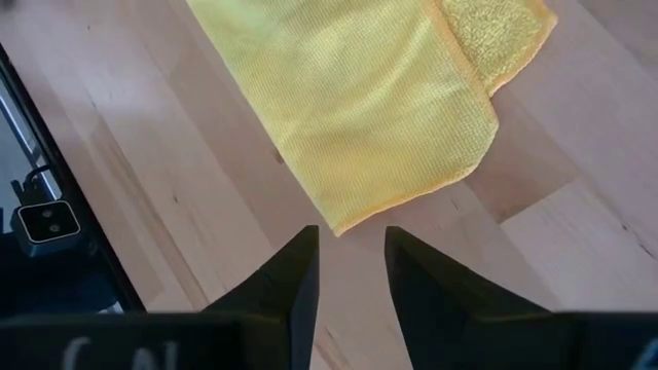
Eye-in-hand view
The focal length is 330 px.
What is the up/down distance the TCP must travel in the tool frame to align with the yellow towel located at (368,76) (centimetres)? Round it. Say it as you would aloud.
Five centimetres up
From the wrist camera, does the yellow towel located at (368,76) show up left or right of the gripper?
Right
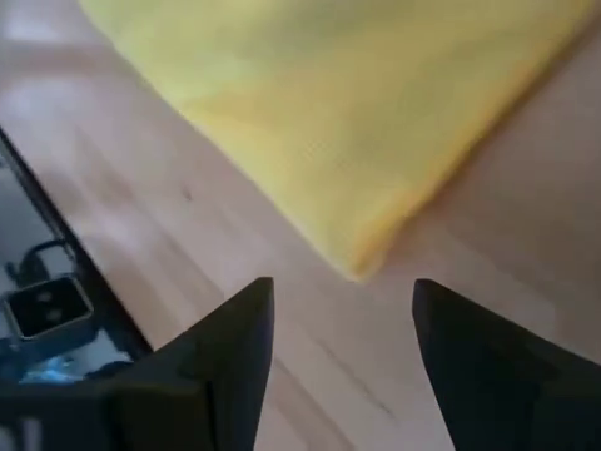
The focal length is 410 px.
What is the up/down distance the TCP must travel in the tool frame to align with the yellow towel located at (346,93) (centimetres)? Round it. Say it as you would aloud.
Five centimetres up
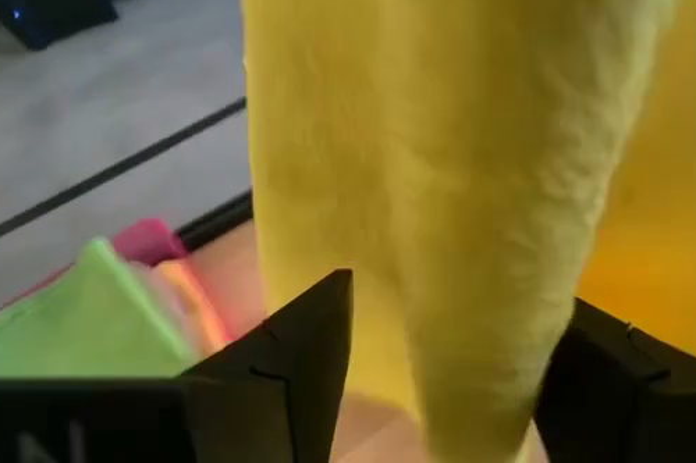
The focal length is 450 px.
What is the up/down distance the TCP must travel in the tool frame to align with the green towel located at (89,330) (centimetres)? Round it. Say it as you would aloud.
Fourteen centimetres down
